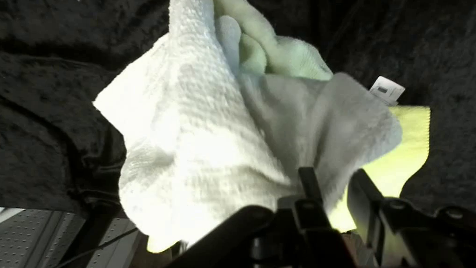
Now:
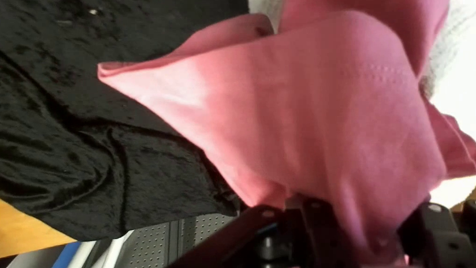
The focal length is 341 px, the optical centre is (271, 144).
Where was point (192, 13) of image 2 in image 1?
[90, 21]
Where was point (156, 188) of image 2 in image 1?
[16, 170]
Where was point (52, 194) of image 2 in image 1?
out of view
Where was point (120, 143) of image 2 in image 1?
out of view
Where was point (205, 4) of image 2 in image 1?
[104, 18]
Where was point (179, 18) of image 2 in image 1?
[77, 20]
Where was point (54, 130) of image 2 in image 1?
out of view
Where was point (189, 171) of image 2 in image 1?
[55, 162]
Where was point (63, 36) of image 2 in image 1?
out of view
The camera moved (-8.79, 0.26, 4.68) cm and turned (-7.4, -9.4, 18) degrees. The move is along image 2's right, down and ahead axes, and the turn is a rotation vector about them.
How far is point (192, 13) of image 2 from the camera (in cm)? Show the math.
Same point in image 1: (90, 21)
Lens distortion: small
With the camera's turn undone = (90, 21) rotated by (7.4, 9.4, -18) degrees = (116, 34)
Shift in x = 116 - 192 = -76 px
Pixels from centre = 116 - 271 = -155 px
Depth = (focal length · move right - pixels from centre · move ahead) / shift = (341 · (-8.79) - (-155) · 4.68) / (-76) = (-2997.39 - (-725.4)) / (-76) = -2271.99 / (-76) = 29.9 cm
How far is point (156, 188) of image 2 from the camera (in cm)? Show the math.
Same point in image 1: (16, 170)
Lens distortion: small
With the camera's turn undone = (16, 170) rotated by (7.4, 9.4, -18) degrees = (108, 187)
Shift in x = 108 - 156 = -48 px
Pixels from centre = 108 - 271 = -163 px
Depth = (focal length · move right - pixels from centre · move ahead) / shift = (341 · (-8.79) - (-163) · 4.68) / (-48) = (-2997.39 - (-762.84)) / (-48) = -2234.55 / (-48) = 46.6 cm
